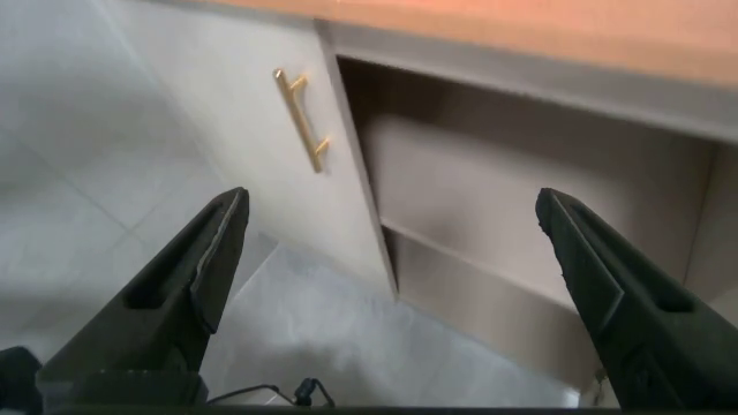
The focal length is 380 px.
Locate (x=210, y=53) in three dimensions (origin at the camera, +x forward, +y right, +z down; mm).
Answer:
(454, -189, -183)

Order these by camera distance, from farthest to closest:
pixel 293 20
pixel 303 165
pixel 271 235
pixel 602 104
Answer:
pixel 271 235
pixel 303 165
pixel 293 20
pixel 602 104

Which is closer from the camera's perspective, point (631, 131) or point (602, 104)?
point (602, 104)

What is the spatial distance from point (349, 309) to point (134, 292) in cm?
90.7

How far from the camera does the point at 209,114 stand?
610mm

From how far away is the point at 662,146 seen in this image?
0.601m

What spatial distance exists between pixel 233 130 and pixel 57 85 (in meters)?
0.249

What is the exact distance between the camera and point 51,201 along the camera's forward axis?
23.52 inches

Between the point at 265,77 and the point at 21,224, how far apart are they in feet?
1.556

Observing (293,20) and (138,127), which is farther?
(138,127)

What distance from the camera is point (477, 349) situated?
2.755ft

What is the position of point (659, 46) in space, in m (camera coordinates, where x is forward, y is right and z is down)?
(0.194, 0.151, -0.082)

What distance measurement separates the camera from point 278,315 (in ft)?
3.224

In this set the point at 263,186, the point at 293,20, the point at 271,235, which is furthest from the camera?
the point at 271,235

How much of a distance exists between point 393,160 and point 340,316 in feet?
1.531

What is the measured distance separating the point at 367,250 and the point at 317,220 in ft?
0.367

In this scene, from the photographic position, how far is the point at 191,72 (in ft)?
1.708

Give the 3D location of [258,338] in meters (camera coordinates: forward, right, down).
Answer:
(0.952, -0.274, 0.336)

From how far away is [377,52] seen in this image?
0.322 meters

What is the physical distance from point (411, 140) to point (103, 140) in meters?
0.524

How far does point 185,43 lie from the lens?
1.532 feet

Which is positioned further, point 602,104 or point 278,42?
point 278,42

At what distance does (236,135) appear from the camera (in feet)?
2.016
